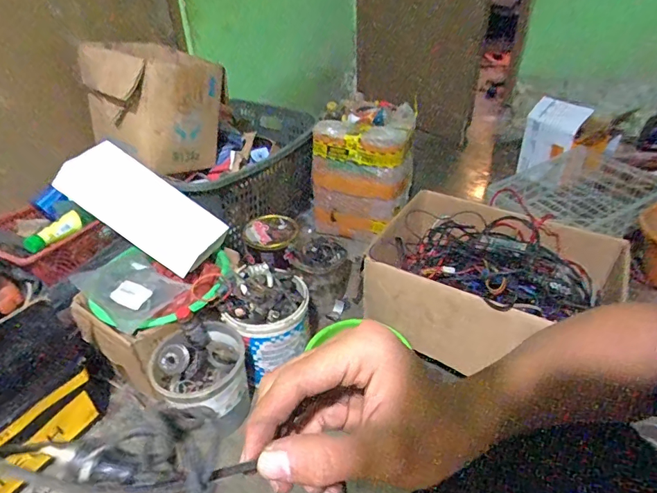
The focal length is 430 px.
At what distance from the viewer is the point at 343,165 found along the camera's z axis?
123.3 centimetres

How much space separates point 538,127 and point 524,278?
0.80m

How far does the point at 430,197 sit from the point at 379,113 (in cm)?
36.1

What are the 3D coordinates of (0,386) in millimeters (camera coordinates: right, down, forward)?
(-568, 242, 751)

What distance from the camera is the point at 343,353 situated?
8.16 inches

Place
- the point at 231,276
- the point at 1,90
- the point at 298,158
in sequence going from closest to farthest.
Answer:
the point at 231,276, the point at 1,90, the point at 298,158

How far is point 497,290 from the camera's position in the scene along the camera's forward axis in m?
0.87

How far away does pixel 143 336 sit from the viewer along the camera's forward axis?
2.650ft

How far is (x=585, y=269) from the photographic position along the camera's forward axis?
101.6 cm

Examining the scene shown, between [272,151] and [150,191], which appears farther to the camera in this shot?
[272,151]

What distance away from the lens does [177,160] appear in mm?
1058

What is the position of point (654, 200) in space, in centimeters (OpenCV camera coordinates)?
(89.5, -12.6, 119.1)

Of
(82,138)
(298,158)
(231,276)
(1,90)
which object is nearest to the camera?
(231,276)

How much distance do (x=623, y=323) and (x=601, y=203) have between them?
1.20 metres

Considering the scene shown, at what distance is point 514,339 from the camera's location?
0.83 metres

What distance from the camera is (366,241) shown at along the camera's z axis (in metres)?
1.37

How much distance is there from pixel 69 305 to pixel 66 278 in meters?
0.06

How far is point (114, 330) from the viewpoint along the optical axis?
31.91 inches

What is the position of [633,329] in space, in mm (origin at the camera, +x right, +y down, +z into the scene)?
(228, 62, 324)

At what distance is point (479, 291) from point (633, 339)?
0.57 metres

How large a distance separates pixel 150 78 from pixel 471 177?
113.6 cm
